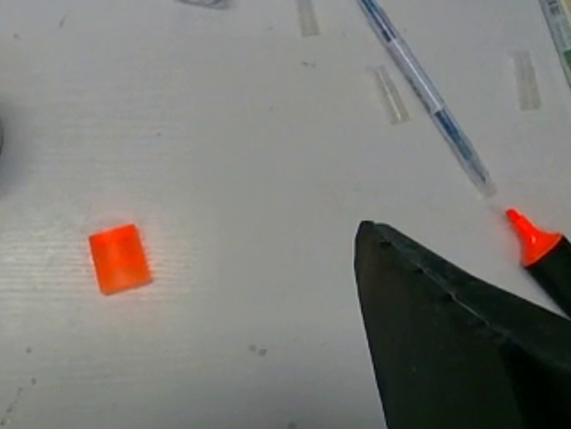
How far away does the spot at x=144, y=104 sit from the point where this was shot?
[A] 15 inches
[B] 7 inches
[A] 15 inches

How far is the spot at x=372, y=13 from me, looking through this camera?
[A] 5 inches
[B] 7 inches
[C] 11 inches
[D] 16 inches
[D] 16 inches

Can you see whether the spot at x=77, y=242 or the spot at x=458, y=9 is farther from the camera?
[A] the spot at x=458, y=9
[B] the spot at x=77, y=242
[A] the spot at x=458, y=9

